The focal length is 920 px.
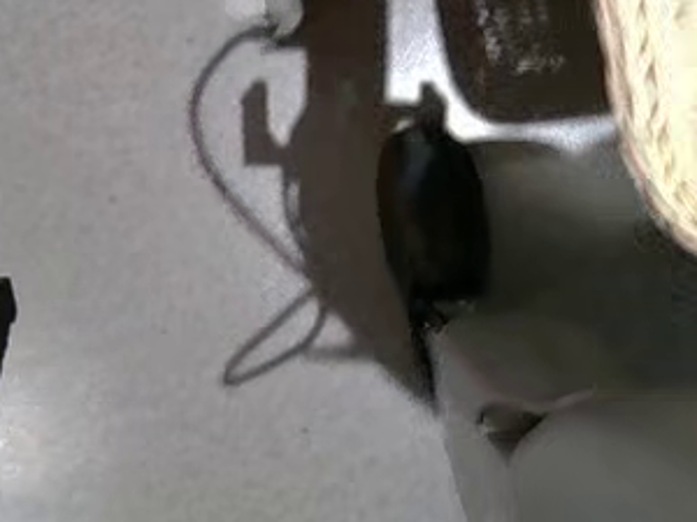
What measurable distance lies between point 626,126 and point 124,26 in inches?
17.65

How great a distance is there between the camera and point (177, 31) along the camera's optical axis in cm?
60.1

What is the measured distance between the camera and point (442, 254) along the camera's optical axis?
0.59 meters

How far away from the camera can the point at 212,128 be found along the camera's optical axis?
0.61 m

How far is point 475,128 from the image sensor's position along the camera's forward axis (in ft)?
1.98

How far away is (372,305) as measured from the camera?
2.053 ft

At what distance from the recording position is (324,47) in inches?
23.52

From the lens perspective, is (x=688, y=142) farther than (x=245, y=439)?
No

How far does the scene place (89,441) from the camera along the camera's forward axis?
0.65 metres

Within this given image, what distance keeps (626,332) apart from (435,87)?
0.21 m

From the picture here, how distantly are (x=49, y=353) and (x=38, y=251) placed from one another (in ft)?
0.24

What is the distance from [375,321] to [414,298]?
33 mm

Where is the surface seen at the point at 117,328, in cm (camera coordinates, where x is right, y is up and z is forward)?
(-16.1, -4.7, 63.4)

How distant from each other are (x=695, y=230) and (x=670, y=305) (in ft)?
1.32

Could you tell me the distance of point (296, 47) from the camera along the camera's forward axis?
23.53 inches

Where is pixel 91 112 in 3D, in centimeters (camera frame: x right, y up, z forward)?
(-17.5, 10.2, 61.1)

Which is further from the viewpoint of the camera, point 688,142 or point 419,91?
point 419,91

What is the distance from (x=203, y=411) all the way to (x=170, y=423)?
25mm

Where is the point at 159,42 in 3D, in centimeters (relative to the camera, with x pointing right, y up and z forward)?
(-12.7, 14.7, 60.2)

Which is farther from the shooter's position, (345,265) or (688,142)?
(345,265)

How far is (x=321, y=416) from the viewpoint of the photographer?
2.102ft
